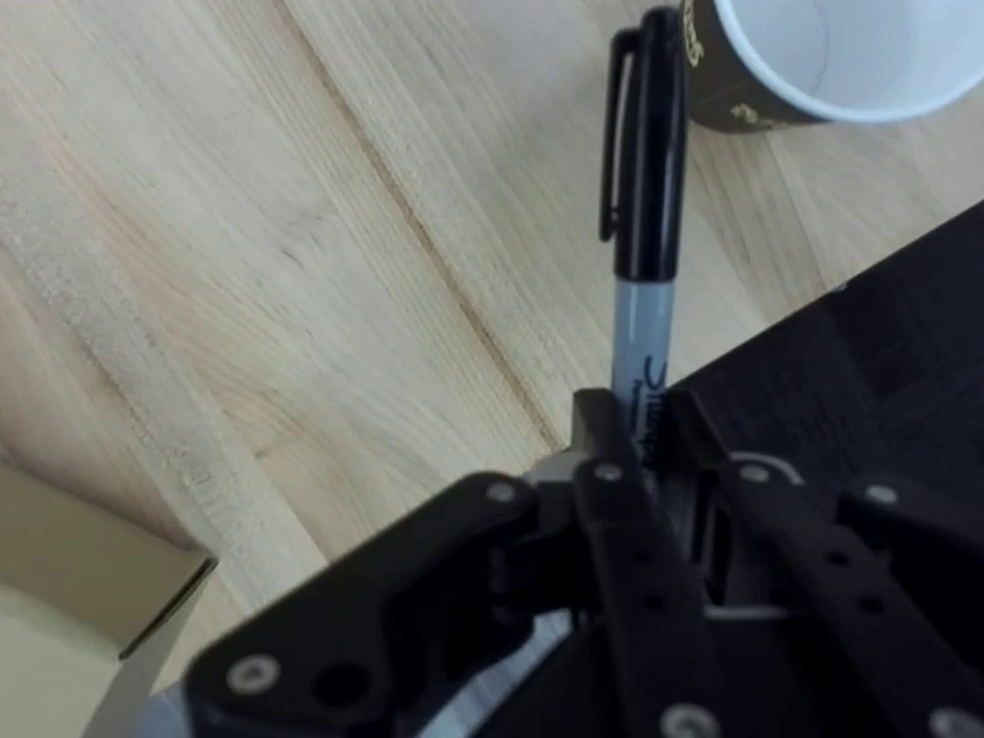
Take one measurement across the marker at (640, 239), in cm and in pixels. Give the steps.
Real span ≈ 1.6 cm
Edge pixels: (600, 237), (679, 241)
Apparent span = √((679 - 600)² + (241 - 237)²) = 79 px
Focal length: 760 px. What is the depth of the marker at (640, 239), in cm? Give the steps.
Depth = focal length × real span / apparent span = 760 × 1.6 / 79 = 15.4 cm
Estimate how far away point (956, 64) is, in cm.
21.3
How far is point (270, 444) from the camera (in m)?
0.324
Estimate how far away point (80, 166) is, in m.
0.305
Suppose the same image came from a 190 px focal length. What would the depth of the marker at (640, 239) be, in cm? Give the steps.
Depth = focal length × real span / apparent span = 190 × 1.6 / 79 = 3.8 cm
